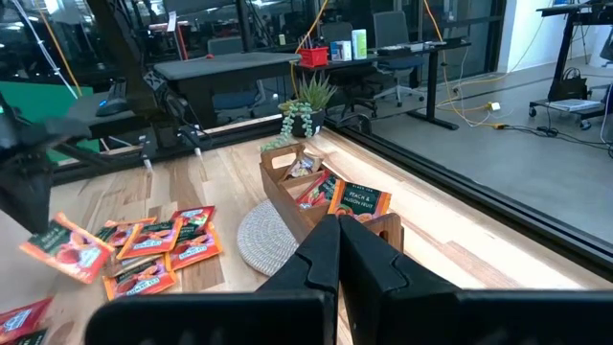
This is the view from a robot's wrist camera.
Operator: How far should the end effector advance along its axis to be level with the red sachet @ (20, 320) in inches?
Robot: About 5.4 inches
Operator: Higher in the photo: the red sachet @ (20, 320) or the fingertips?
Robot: The fingertips
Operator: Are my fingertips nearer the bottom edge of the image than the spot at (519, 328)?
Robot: No
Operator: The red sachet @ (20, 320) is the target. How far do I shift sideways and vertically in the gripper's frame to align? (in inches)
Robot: Left: 11.9 inches; down: 7.4 inches
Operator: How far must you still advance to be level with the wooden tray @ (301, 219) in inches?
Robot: About 7.9 inches
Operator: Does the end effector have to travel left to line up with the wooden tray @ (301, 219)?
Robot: Yes
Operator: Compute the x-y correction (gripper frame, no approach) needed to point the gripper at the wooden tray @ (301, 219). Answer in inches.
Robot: Left: 0.9 inches; down: 4.3 inches
